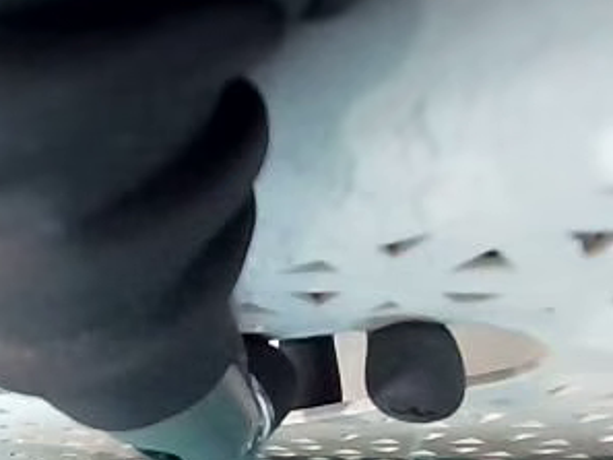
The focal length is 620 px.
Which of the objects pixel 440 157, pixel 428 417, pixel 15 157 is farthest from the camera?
pixel 428 417

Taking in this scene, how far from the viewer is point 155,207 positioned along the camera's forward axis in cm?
5.8

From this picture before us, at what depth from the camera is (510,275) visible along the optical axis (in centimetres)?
8.9

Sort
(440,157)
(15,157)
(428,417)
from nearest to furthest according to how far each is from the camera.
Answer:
(15,157), (440,157), (428,417)

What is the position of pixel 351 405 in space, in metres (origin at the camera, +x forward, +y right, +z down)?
(0.138, 0.010, 0.040)

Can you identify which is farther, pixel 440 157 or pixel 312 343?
pixel 312 343

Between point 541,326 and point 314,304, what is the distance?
39 millimetres

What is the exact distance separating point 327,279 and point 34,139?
0.054 m

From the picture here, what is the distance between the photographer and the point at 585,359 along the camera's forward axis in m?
0.118

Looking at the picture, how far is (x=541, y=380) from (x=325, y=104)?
89 mm

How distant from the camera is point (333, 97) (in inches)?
2.67

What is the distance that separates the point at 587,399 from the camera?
0.132 m

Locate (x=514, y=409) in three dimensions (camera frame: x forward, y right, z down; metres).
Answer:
(0.137, 0.047, 0.041)

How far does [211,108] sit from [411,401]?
6.9 centimetres

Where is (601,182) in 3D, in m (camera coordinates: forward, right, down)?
(0.070, 0.032, -0.005)

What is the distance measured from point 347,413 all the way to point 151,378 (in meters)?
0.075

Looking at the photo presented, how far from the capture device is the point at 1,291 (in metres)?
0.062

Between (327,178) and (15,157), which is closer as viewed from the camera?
(15,157)

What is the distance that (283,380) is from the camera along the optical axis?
118 mm

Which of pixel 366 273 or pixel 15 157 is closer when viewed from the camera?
pixel 15 157

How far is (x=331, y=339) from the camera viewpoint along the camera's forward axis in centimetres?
11.8

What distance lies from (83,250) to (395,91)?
0.114 ft

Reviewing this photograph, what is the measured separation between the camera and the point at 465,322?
106 mm
